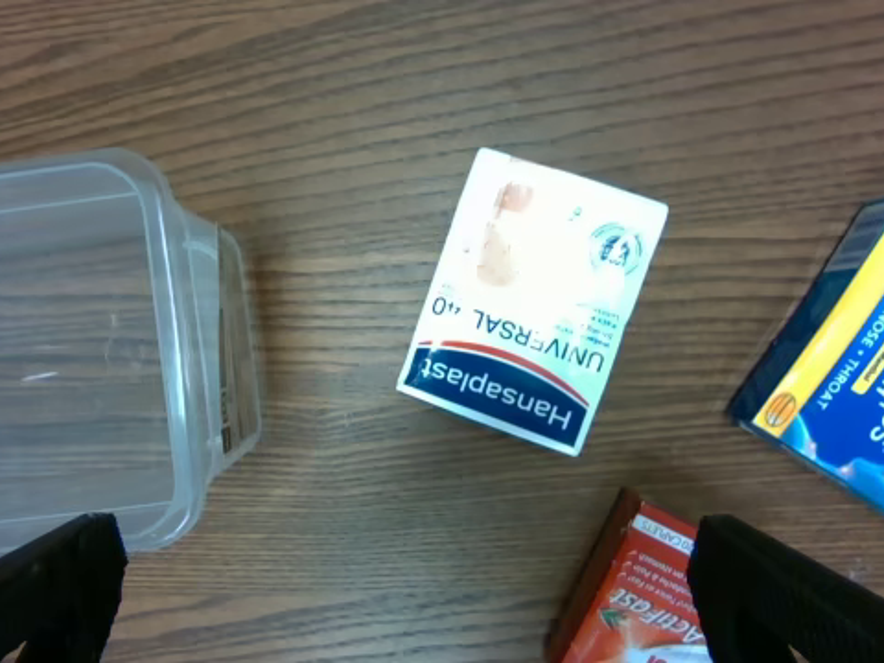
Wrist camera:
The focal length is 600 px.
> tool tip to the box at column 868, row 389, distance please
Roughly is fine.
~23 cm
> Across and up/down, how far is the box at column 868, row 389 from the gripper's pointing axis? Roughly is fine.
right: 19 cm, down: 5 cm
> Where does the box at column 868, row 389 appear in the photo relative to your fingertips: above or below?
above
